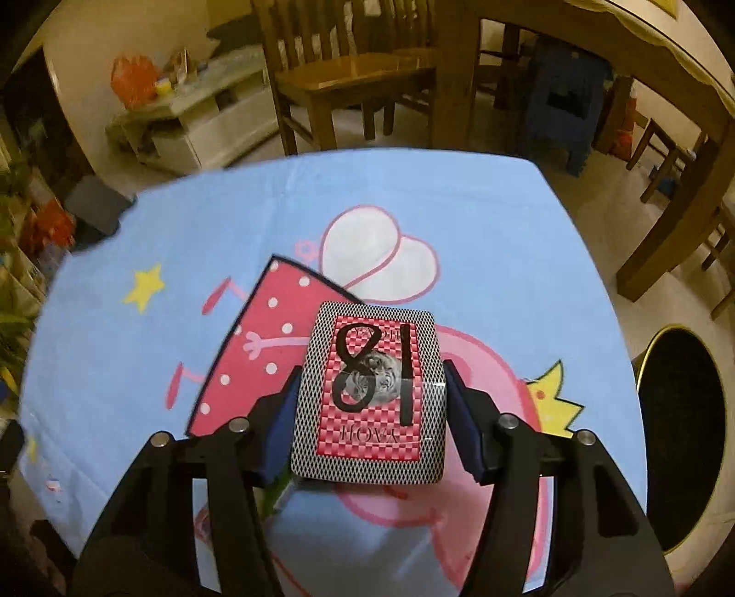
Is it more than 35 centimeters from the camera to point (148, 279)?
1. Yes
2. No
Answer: 2. No
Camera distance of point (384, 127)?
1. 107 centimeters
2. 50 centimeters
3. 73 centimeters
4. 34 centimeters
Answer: 1. 107 centimeters
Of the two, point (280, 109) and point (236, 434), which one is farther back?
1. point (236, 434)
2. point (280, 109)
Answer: 2. point (280, 109)
